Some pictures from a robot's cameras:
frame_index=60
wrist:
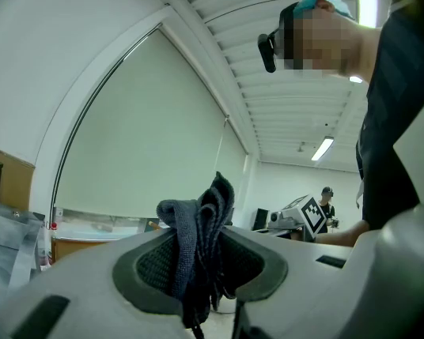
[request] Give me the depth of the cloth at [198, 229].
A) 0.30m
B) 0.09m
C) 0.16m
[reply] B) 0.09m
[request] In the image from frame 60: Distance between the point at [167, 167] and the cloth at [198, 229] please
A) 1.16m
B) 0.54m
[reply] A) 1.16m
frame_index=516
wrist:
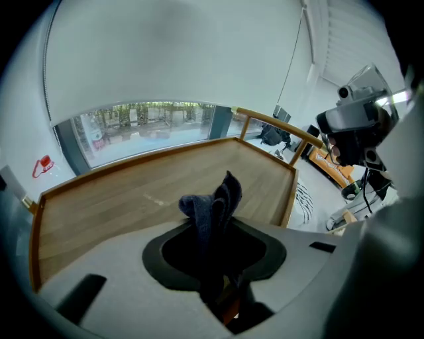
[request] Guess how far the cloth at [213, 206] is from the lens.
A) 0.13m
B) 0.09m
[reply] B) 0.09m
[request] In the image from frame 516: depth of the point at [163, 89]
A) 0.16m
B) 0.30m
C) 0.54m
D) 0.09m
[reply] B) 0.30m
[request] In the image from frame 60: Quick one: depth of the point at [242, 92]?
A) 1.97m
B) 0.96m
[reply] A) 1.97m
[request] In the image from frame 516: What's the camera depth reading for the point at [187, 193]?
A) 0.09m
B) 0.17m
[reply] B) 0.17m
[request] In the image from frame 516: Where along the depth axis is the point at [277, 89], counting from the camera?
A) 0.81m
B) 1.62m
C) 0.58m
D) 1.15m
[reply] A) 0.81m
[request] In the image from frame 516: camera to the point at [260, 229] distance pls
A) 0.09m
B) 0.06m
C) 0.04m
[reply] B) 0.06m
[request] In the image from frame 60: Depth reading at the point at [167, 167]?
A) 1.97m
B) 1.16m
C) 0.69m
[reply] B) 1.16m
